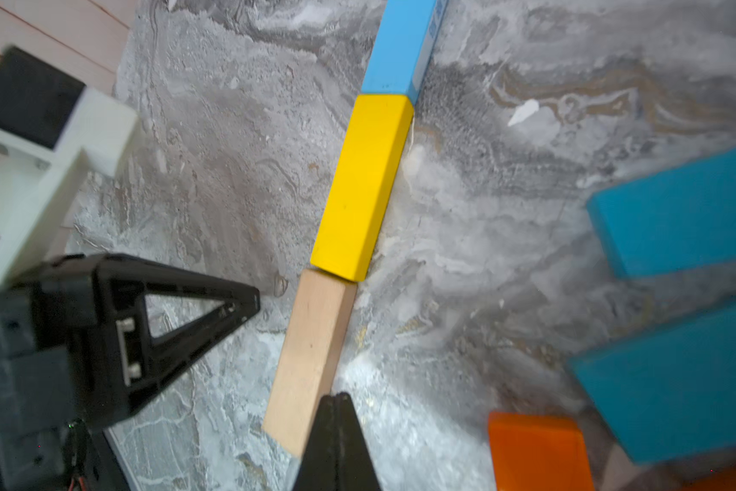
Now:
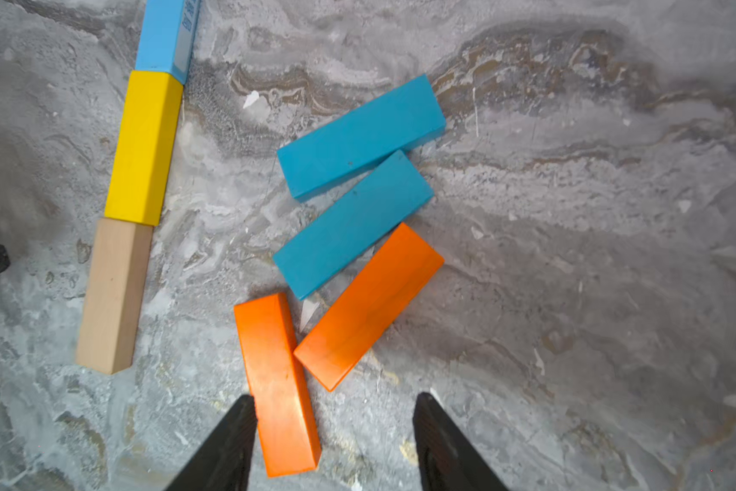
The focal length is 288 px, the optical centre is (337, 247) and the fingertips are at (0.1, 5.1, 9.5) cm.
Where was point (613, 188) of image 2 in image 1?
out of view
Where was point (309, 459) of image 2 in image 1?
out of view
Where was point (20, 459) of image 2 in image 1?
[202, 480]
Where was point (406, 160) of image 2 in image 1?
out of view
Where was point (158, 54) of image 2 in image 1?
[392, 72]
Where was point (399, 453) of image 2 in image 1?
out of view
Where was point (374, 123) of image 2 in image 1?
out of view
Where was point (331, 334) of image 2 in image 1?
out of view
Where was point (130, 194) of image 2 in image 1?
[343, 243]
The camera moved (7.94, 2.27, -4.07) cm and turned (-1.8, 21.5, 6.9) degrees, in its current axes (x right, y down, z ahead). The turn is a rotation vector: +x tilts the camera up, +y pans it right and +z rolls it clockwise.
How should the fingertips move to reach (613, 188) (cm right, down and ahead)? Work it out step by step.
In image 1: out of view, so can't triangulate
Depth by eye ≈ 14.6 cm
Right of the camera ≈ 14.1 cm
Down from the camera ≈ -2.8 cm
Offset = (right, down, depth) - fingertips = (14.1, -2.8, 14.6) - (0.1, 5.1, 9.5) = (14.0, -7.9, 5.1) cm
Between the fingers? no
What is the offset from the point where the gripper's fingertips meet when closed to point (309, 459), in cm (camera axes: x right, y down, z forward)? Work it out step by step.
In image 1: out of view, so can't triangulate
Depth by eye ≈ 15.4 cm
Right of the camera ≈ -1.5 cm
Down from the camera ≈ 10.6 cm
Offset = (right, down, depth) - fingertips = (-1.5, 10.6, 15.4) - (0.1, 5.1, 9.5) = (-1.6, 5.5, 5.9) cm
Between the fingers? no
